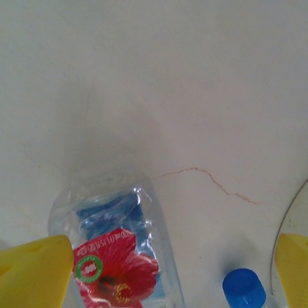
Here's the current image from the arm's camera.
[request] If you measured straight from the surface at (303, 112) to the red-label bottle located at (116, 256) with a ruler, what would you get?
A) 13.0 cm B) 18.6 cm
[reply] B
[request] How far away does the red-label bottle located at (116, 256) sit from the point where this was shot?
A) 38.3 cm B) 66.7 cm C) 12.7 cm D) 22.0 cm
[reply] C
[request] closer one? the surface at (218, 181) / the surface at (20, 218)
A) the surface at (218, 181) B) the surface at (20, 218)
[reply] B
[request] Is the separation between the surface at (259, 227) and the camera under 10 cm?
A) Yes B) No
[reply] B
[request] Depth reading at the surface at (133, 223)?
A) 4.6 cm B) 7.7 cm C) 12.8 cm
[reply] C
